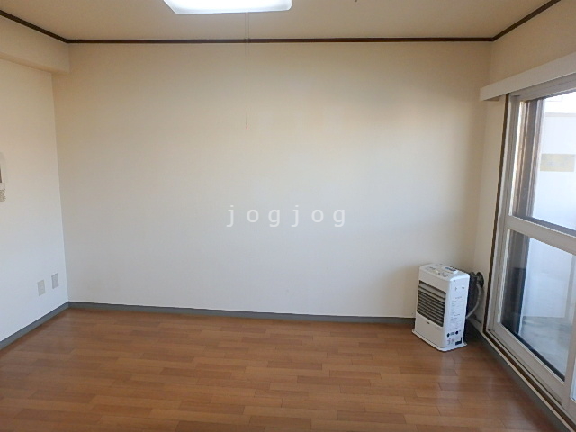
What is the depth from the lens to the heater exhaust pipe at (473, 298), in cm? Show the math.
Opposite edges: (472, 272), (469, 318)
Real size across the line of sight ≈ 37.9 cm
Size in the image = √((472 − 469)² + (318 − 272)²) = 46 px
Focal length ≈ 350 px
Depth = focal length × real size / size in the image = 350 × 37.9 / 46 = 288.4 cm
